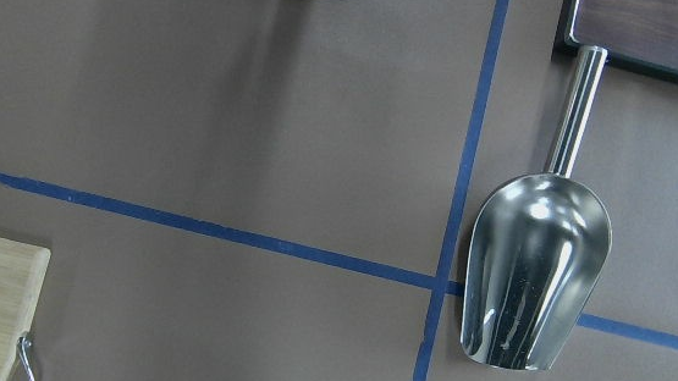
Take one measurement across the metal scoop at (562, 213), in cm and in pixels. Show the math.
Actual size ≈ 8.5 cm
Opposite edges: (499, 188), (610, 233)
Size in pixels = √((610 − 499)² + (233 − 188)²) = 120 px
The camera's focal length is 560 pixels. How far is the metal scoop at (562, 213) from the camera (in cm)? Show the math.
Depth = focal length × actual size ÷ size in pixels = 560 × 8.5 ÷ 120 = 39.7 cm
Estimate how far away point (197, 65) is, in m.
0.438
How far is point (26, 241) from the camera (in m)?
0.420
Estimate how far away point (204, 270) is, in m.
0.425
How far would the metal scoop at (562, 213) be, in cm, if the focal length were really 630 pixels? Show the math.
Depth = focal length × actual size ÷ size in pixels = 630 × 8.5 ÷ 120 = 44.6 cm
